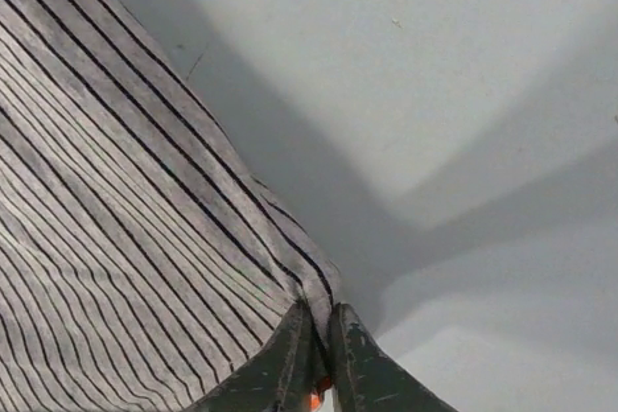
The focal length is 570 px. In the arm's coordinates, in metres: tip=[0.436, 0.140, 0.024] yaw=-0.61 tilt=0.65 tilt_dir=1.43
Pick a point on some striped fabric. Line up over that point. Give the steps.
Striped fabric: at (5, 177)
Going straight down, the gripper lands at: (337, 296)
Error right in the image ≈ -0.109 m
Error up in the image ≈ 0.028 m
Image right, in the arm's axes = (cos(yaw), sin(yaw)) = (cos(-0.61), sin(-0.61)) = (0.820, -0.573)
Image up, in the arm's axes = (-sin(yaw), cos(yaw)) = (0.573, 0.820)
Move = error right × image right + error up × image up = -0.109 × (0.820, -0.573) + 0.028 × (0.573, 0.820) = (-0.073, 0.085) m
Target = tip + move = (0.436, 0.140) + (-0.073, 0.085) = (0.363, 0.225) m
Distance to move = √((-0.073)² + 0.085²) = 0.112 m
Lined up already (within 0.02 m)? 0.112 ≥ 0.02, so no
